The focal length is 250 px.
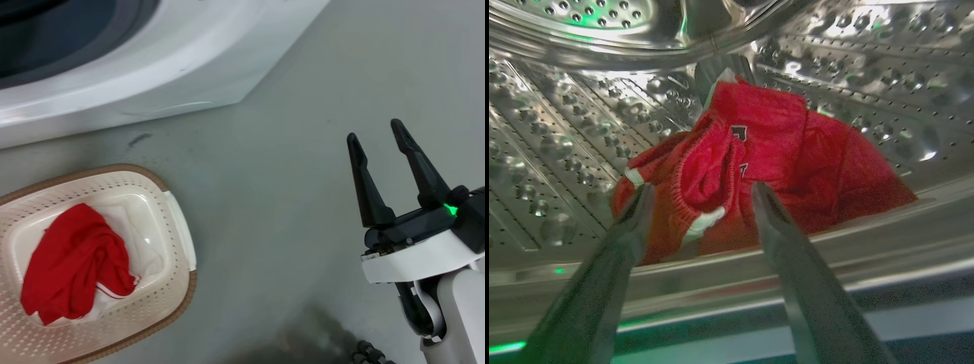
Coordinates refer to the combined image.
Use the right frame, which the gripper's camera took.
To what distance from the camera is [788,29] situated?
29.3 cm

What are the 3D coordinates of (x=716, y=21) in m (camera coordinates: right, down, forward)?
(-0.018, -0.192, 0.290)

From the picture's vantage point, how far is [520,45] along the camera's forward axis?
0.723 ft

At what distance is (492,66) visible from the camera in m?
0.20

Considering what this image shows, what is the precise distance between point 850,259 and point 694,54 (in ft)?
0.94

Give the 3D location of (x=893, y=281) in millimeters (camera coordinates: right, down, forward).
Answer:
(63, 39, 102)

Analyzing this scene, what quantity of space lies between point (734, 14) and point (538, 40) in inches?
8.57

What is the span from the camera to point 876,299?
101mm

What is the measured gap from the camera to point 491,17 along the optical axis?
0.20m

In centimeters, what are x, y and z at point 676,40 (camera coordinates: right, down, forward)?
(-6.7, -17.3, 29.5)

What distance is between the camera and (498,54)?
0.21 metres

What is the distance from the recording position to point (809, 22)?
28.3 centimetres

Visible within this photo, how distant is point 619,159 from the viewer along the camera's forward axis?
0.750ft

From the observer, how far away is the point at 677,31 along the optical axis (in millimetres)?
288
